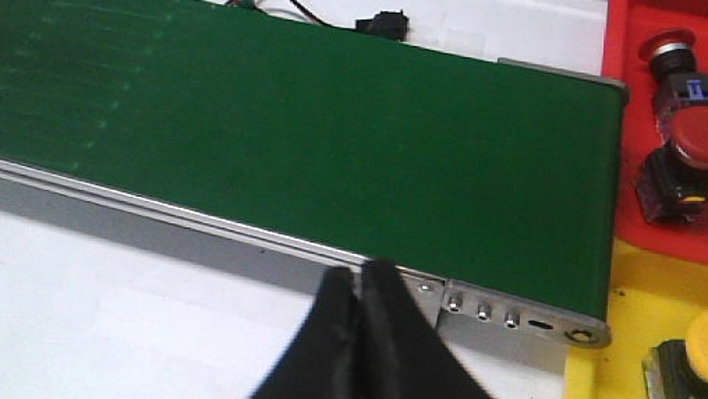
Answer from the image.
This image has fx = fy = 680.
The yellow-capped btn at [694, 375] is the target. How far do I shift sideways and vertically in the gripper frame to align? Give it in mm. To line the gripper up with the yellow-capped btn at [694, 375] in its own frame, it should move 158 millimetres right and 155 millimetres down.
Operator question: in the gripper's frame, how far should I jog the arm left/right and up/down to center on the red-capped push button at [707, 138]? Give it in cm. The gripper should go 18.8 centimetres right and 6.6 centimetres down.
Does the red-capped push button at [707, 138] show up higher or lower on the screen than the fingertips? The red-capped push button at [707, 138] is higher in the shot.
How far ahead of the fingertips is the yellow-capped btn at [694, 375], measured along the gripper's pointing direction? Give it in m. Looks like 0.172 metres.
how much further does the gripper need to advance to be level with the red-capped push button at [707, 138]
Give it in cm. 25.6 centimetres from the fingertips.
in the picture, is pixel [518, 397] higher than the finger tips No.
